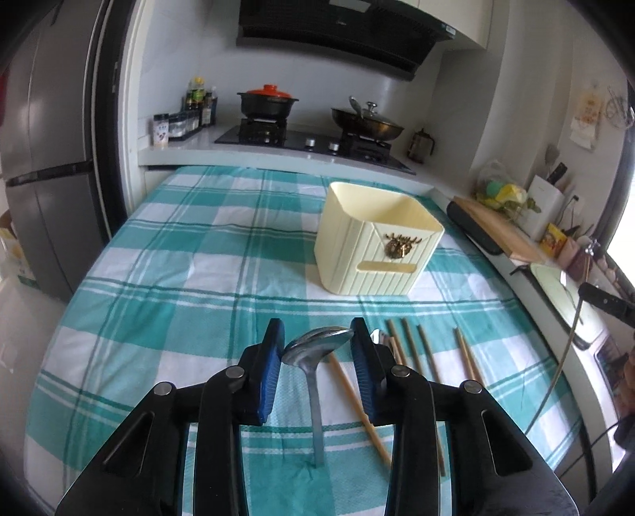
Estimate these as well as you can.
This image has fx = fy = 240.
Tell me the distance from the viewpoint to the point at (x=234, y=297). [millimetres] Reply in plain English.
Approximately 311 mm.
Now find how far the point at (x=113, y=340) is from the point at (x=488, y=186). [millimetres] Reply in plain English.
About 1176 mm apart.
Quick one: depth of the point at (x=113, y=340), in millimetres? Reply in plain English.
Roughly 208 mm.
